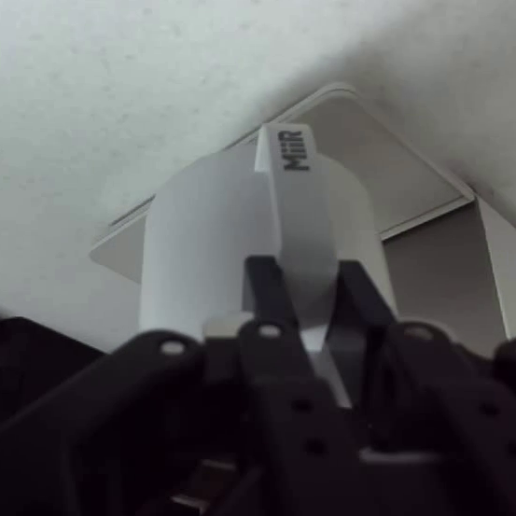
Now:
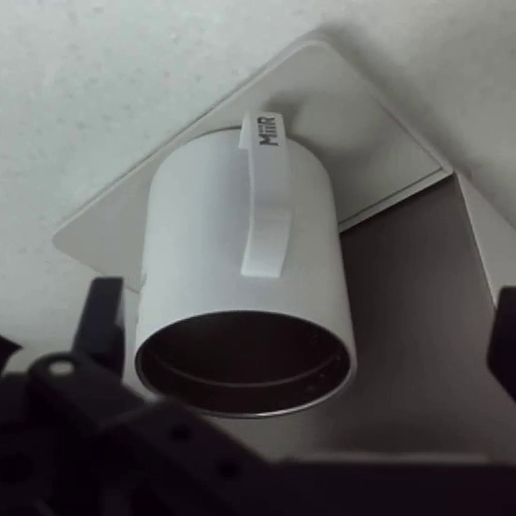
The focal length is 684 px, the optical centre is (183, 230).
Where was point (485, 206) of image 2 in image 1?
[505, 227]
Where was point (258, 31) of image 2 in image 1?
[285, 73]
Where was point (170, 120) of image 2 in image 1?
[200, 149]
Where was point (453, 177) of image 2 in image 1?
[473, 204]
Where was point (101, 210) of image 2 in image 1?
[135, 231]
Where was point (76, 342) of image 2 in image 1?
on the gripper
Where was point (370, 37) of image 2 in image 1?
[394, 78]
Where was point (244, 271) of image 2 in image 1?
hidden
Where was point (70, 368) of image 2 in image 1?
on the gripper
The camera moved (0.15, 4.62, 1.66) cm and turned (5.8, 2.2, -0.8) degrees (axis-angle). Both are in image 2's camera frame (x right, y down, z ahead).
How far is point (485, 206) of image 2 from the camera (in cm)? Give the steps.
Same point in image 1: (505, 227)
Lens distortion: small
Corrected for the turn = (505, 227) rotated by (-5.8, -2.2, 0.8) degrees = (474, 300)
Disparity in y = 300 - 206 = 94 px
Pixels from centre = 300 - 230 = 70 px
Depth = (focal length * move down - pixels from centre * move ahead) / disparity = (684 * 4.62 - 70 * 1.66) / 94 = (3160.08 - 116.2) / 94 = 3043.88 / 94 = 32.4 cm
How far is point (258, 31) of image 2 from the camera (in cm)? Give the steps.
Same point in image 1: (285, 73)
Lens distortion: small
Corrected for the turn = (285, 73) rotated by (-5.8, -2.2, 0.8) degrees = (258, 146)
Disparity in y = 146 - 31 = 115 px
Pixels from centre = 146 - 230 = -84 px
Depth = (focal length * move down - pixels from centre * move ahead) / disparity = (684 * 4.62 - (-84) * 1.66) / 115 = (3160.08 - (-139.44)) / 115 = 3299.52 / 115 = 28.7 cm
